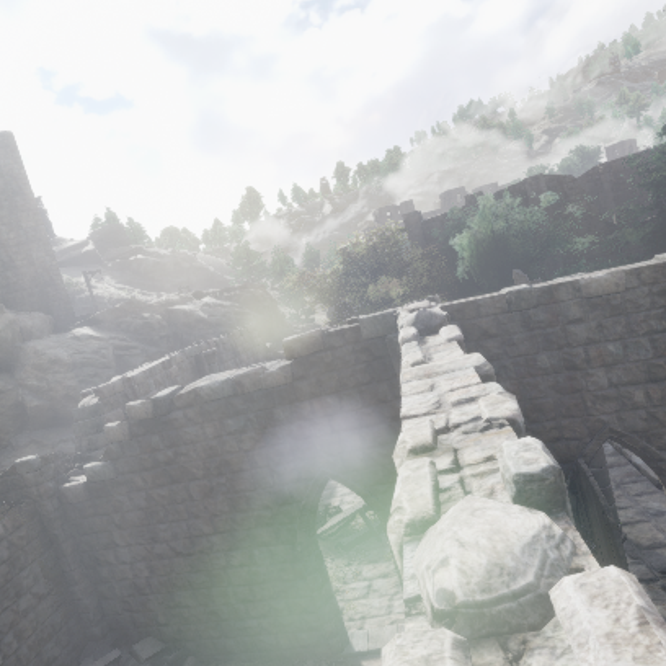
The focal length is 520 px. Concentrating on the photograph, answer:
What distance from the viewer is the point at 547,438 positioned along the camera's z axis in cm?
970

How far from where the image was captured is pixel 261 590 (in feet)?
35.8

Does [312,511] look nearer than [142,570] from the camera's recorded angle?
Yes

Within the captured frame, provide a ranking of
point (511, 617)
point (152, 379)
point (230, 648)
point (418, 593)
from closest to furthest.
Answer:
point (511, 617)
point (418, 593)
point (230, 648)
point (152, 379)

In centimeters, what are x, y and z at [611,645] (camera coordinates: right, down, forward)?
(64, 73, 120)

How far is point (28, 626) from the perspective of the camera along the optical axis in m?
10.0

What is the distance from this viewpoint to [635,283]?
912 centimetres

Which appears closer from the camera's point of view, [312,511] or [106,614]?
[312,511]

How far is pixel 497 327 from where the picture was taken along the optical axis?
953 centimetres

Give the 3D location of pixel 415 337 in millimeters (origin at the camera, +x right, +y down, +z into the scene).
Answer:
(959, 78, 6304)

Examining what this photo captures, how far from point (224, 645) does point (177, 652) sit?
43.6 inches

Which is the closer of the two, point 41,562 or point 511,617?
point 511,617

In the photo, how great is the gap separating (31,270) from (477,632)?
3827 centimetres

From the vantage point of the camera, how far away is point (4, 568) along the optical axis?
9.95 meters

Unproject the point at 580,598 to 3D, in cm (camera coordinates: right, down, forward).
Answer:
(65, 70, 137)

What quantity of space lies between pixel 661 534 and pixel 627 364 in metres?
6.28

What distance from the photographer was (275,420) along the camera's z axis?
10.4 m

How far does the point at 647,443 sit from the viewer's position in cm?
944

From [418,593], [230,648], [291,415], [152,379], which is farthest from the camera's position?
[152,379]

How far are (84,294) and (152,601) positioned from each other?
50582mm

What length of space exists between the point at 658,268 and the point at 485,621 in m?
9.20

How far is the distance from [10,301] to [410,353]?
115ft

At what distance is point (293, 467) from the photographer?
10.6m
